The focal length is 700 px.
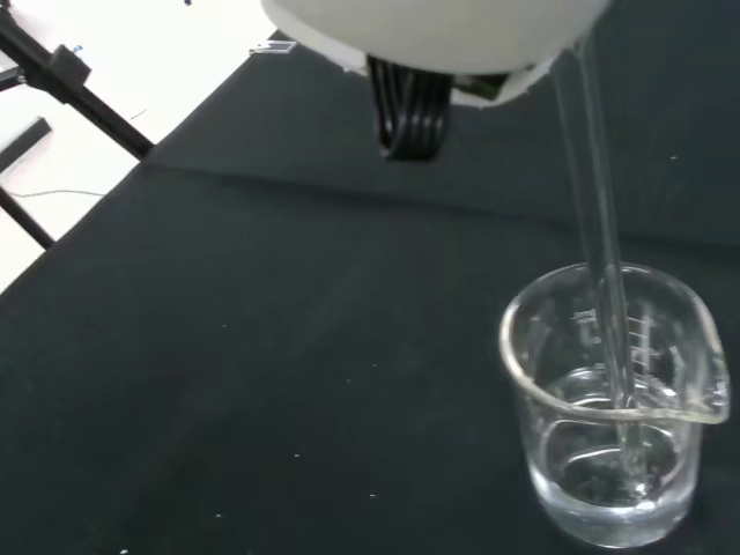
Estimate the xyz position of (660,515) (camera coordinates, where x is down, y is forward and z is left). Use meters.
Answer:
(0.089, 0.269, -0.108)

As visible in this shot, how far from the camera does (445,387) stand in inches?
14.12

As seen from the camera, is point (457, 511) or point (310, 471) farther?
point (310, 471)

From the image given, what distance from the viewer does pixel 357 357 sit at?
38.6cm

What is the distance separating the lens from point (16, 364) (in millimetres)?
447

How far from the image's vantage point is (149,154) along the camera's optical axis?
23.18 inches

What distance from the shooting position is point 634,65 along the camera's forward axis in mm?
518

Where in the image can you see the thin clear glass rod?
(606, 313)

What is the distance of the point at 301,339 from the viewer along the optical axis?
40.5 cm

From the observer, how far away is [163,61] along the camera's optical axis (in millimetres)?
2512

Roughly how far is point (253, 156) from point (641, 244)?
298mm

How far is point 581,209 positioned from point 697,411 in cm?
21.1

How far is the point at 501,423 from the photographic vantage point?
33.7cm

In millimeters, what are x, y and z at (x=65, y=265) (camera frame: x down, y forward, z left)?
(-9, 508, 220)

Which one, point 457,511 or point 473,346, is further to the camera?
point 473,346

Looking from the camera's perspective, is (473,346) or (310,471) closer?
(310,471)

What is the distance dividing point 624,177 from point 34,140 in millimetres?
2296

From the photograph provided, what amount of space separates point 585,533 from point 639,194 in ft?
0.721
